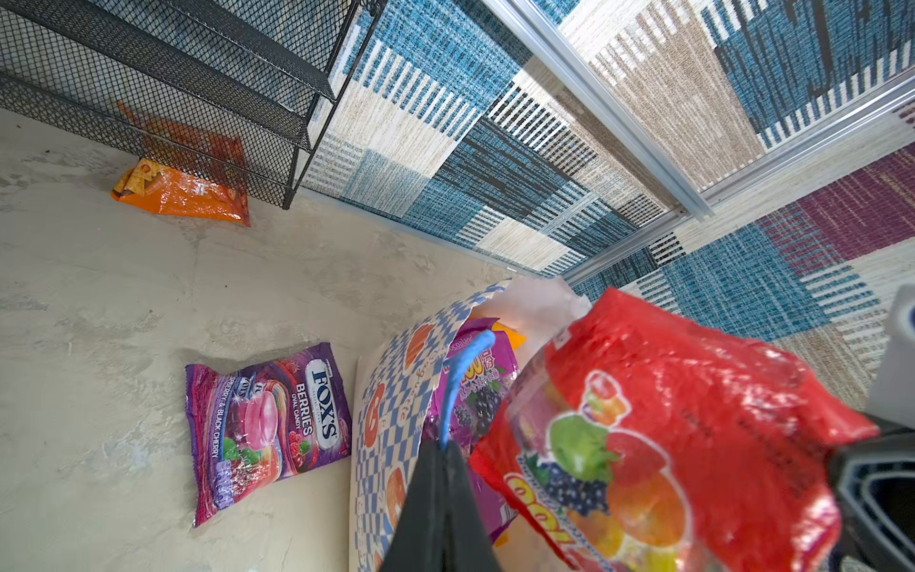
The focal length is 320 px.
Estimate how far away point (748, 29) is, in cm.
43.8
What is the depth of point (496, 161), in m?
0.590
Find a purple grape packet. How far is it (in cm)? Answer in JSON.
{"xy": [478, 377], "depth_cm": 32.1}
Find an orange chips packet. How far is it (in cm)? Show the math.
Position in the image: (182, 193)
Opposite edges: (178, 216), (191, 174)
Size in pixels = sqrt((191 - 178)**2 + (216 - 174)**2) = 44 px
True size ~ 5.2 cm
Distance from the camera = focal length * true size / size in pixels = 320 * 5.2 / 44 = 37.8 cm
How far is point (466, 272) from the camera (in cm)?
70.9
